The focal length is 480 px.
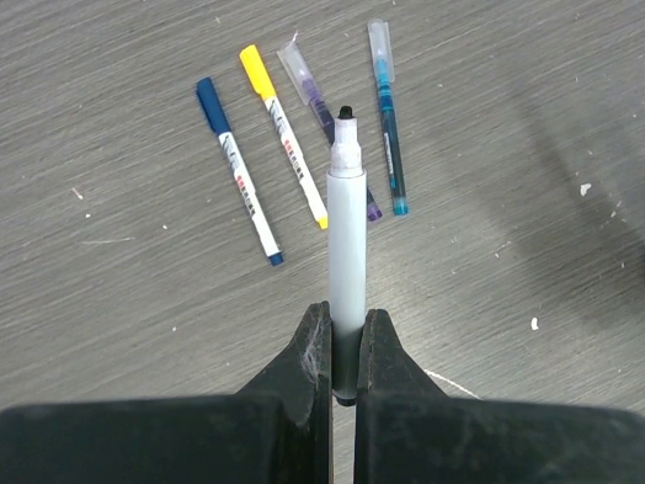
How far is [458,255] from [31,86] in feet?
1.086

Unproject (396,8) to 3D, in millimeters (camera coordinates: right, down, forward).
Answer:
(55, -172, 357)

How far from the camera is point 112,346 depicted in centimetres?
34.7

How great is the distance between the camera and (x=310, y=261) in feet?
1.139

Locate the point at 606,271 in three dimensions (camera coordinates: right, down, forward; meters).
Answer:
(0.209, 0.022, 0.342)

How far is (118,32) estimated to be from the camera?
36.0 centimetres

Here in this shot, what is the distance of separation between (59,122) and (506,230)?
33.2 cm

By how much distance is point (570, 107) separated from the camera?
349 mm

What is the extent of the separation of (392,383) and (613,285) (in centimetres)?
32.6

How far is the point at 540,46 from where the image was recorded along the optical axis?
0.353 metres

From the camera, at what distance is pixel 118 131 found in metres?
0.356

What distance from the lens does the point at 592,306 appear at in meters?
0.340

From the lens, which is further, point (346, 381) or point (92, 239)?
point (92, 239)

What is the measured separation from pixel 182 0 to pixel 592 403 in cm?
42.0

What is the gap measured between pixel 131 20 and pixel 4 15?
90 mm

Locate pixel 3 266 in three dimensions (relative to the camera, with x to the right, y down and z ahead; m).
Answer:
(-0.227, 0.018, 0.352)

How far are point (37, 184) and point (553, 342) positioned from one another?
0.389 meters

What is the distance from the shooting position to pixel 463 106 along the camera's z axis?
35.1cm

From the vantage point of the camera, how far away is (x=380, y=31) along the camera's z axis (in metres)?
0.349

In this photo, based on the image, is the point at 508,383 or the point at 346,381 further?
the point at 508,383
